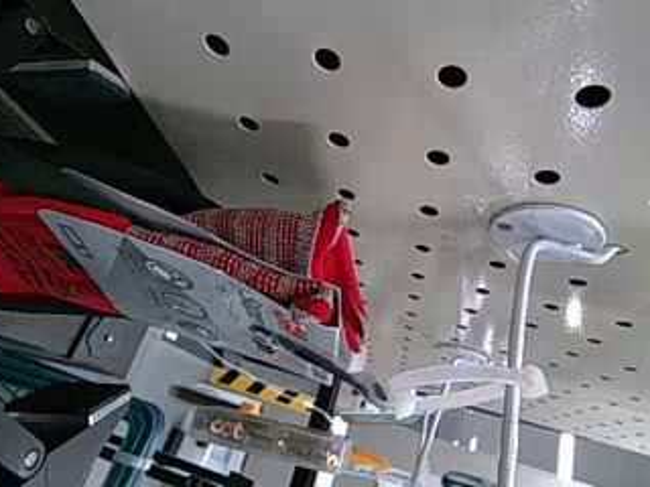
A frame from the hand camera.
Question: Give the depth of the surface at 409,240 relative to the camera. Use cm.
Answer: 17.4

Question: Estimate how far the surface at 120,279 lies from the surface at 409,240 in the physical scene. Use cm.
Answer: 10.4

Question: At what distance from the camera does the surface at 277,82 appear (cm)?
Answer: 11.7

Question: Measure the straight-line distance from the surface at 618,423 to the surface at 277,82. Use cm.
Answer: 38.9

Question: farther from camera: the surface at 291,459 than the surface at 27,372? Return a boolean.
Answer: true

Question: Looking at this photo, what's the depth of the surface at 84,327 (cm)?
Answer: 53.0

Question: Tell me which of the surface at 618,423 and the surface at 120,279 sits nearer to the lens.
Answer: surface at 120,279

